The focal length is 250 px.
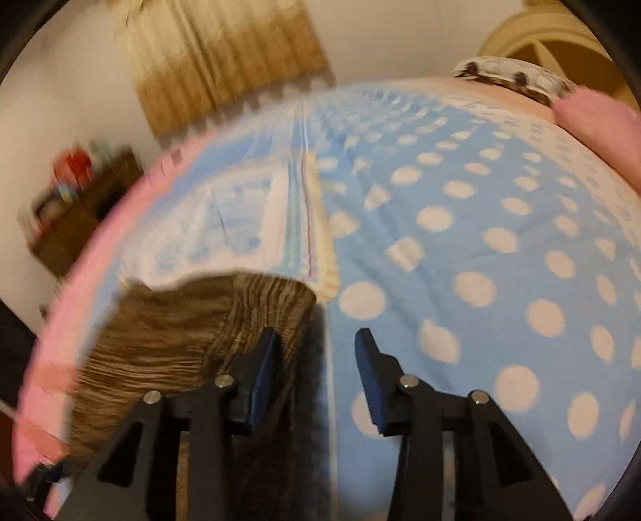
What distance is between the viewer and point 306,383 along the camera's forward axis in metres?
0.139

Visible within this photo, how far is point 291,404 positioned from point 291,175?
0.971 ft

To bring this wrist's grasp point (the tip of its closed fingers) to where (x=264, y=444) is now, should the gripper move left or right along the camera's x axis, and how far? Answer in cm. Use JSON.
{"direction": "left", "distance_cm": 2.5}

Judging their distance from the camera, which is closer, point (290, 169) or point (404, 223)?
point (404, 223)

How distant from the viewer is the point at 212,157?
0.572m

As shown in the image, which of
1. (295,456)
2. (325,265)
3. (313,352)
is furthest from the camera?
(325,265)

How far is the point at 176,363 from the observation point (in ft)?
0.455

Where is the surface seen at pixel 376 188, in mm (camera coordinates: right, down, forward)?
(69, -91, 245)

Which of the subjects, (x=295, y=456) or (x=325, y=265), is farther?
(x=325, y=265)

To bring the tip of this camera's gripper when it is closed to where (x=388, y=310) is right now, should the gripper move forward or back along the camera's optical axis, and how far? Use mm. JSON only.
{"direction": "forward", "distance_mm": 26}

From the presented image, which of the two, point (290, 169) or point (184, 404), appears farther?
point (290, 169)

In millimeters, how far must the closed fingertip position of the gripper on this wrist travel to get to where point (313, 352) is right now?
26

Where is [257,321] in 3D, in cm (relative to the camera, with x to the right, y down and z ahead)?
(-3.4, 2.9, 14.7)

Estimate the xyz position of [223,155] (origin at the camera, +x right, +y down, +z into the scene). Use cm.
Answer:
(-22.5, -30.0, 53.9)

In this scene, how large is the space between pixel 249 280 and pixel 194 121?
2.123 metres

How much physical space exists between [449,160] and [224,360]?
318 millimetres

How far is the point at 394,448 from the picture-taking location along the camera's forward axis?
9.9 centimetres

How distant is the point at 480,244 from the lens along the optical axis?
16.3cm

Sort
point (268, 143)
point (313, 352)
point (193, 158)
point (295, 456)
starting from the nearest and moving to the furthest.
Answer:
point (295, 456) < point (313, 352) < point (268, 143) < point (193, 158)

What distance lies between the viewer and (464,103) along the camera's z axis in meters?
0.420

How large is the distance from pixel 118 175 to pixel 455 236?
2.264 meters

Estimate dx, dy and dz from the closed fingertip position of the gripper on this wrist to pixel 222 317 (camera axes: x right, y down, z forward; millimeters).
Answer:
(-61, -7, 25)

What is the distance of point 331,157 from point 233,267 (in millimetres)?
220

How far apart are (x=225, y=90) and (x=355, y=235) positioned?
1.915 meters

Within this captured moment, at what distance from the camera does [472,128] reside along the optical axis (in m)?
0.303

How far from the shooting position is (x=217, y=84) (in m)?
1.327

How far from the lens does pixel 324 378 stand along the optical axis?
0.138 m
